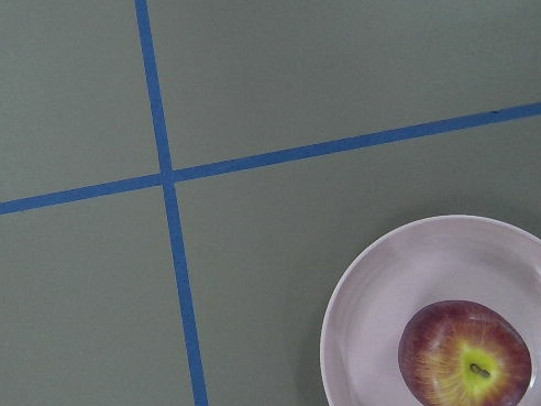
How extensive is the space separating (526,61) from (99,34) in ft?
1.171

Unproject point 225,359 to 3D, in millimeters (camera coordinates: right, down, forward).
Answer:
(-34, 121, 390)

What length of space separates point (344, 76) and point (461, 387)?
9.90 inches

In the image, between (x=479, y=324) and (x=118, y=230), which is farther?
(x=118, y=230)

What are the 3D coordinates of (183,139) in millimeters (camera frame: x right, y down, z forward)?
(-73, -53, 423)

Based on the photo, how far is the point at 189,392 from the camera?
386mm

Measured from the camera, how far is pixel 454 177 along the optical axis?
0.410 metres

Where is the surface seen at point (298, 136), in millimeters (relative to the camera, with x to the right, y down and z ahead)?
(23, -54, 420)

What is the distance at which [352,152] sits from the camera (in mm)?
416

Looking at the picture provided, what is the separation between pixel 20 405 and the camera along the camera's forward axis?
387 mm

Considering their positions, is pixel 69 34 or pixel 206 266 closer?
pixel 206 266

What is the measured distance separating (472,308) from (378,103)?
0.179m

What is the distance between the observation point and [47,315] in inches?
15.72

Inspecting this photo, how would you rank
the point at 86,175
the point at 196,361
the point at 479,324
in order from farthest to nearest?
the point at 86,175, the point at 196,361, the point at 479,324

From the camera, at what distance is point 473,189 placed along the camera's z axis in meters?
0.408

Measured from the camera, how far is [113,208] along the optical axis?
41.4 cm

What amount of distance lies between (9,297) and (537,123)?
44.5cm

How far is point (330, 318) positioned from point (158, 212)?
6.29 inches

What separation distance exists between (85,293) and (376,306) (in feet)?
0.751

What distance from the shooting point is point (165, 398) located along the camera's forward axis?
0.385 m

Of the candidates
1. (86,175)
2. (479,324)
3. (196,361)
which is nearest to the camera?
(479,324)

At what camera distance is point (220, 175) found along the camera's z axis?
0.416 meters

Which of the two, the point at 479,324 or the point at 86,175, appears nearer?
the point at 479,324
